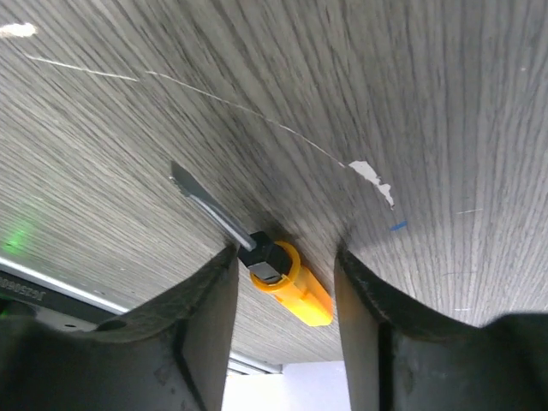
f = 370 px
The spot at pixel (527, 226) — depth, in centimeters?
I'd say 12.5 centimeters.
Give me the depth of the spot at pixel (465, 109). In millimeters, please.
82 millimeters, roughly.
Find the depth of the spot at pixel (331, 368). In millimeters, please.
379 millimeters.
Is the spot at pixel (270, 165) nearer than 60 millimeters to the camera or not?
nope
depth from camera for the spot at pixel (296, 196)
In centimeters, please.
I'd estimate 11.4 centimeters.
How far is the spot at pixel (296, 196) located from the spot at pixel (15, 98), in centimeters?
Somewhere around 7.4 centimeters.
